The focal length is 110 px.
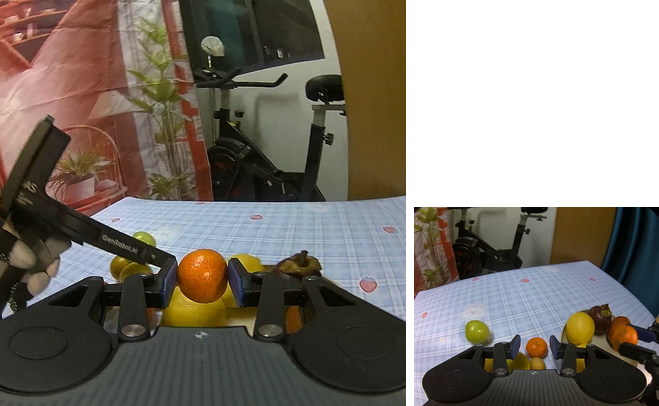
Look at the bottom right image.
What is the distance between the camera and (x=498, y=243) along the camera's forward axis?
1.033m

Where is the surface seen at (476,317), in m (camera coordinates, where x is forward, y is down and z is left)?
(0.242, 0.017, 0.136)

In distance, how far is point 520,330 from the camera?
0.229 metres

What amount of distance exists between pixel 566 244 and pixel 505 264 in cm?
61.6

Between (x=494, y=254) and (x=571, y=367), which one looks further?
(x=494, y=254)

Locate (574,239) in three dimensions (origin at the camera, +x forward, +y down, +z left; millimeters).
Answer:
(484, -369, -205)

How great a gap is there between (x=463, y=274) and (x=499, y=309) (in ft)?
3.539

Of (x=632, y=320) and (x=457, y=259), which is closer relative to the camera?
(x=632, y=320)

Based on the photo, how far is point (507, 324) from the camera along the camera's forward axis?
238 millimetres

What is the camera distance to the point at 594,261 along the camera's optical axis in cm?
55.7

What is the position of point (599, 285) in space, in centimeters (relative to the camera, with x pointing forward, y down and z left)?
(37.8, -9.3, -24.5)

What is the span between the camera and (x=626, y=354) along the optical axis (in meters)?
0.094

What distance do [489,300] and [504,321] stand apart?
0.088 m

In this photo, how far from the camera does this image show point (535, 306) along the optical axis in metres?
0.278

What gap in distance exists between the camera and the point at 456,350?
0.180 m

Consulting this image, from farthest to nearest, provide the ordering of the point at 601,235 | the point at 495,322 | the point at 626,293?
the point at 601,235 → the point at 626,293 → the point at 495,322

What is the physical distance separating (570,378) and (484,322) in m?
0.224

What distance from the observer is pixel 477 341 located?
18.2 centimetres

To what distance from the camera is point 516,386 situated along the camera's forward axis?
51 millimetres

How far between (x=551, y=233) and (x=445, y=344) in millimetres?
1199

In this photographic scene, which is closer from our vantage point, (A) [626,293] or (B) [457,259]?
(A) [626,293]

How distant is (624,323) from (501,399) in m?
0.238

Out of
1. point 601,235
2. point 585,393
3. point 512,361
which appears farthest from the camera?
point 601,235
